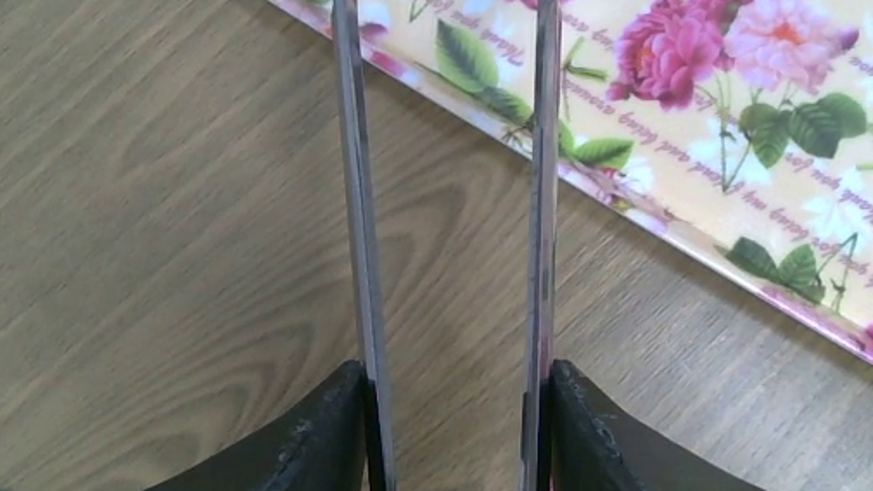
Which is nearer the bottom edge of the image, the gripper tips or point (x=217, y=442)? Point (x=217, y=442) is closer to the bottom edge than the gripper tips.
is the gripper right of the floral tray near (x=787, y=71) Nope.
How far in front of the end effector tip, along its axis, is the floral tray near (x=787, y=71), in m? Around 0.097 metres forward.
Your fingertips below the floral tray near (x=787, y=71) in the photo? Yep.
